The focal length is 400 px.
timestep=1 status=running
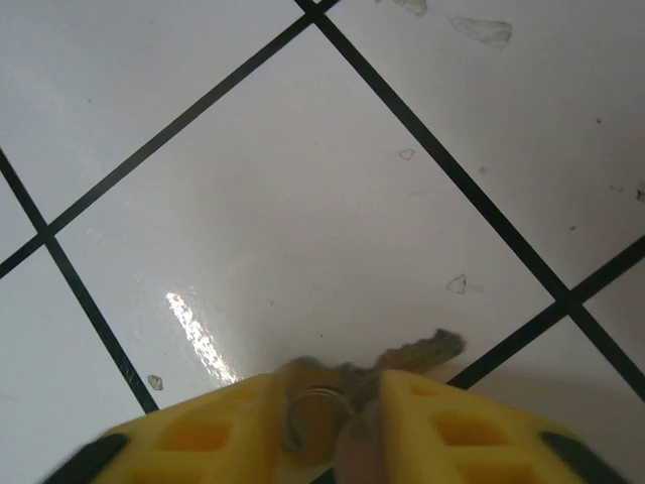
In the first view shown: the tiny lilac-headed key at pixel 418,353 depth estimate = 3.8 inches
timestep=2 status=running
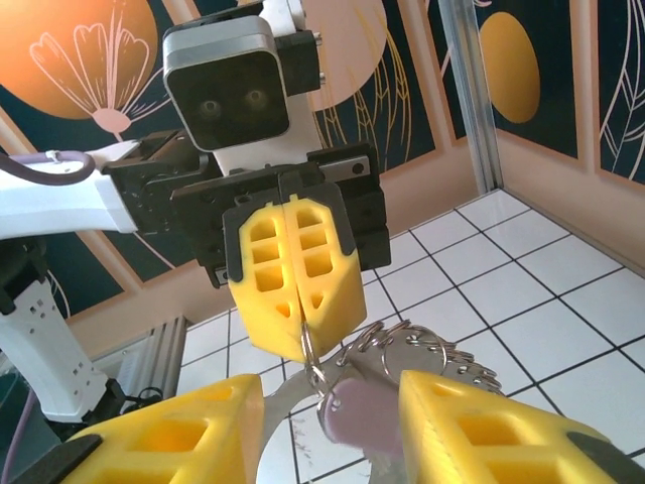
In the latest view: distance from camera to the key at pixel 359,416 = 5.6 inches
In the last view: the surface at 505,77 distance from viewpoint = 25.9 inches
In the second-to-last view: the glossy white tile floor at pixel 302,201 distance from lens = 4.1 inches
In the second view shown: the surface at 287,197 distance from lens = 6.8 inches
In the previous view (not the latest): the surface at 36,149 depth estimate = 4.7 inches
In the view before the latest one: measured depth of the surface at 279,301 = 4.0 inches
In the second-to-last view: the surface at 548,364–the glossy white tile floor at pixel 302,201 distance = 2.8 inches
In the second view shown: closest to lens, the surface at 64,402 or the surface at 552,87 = the surface at 64,402
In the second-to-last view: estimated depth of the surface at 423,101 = 4.0 inches
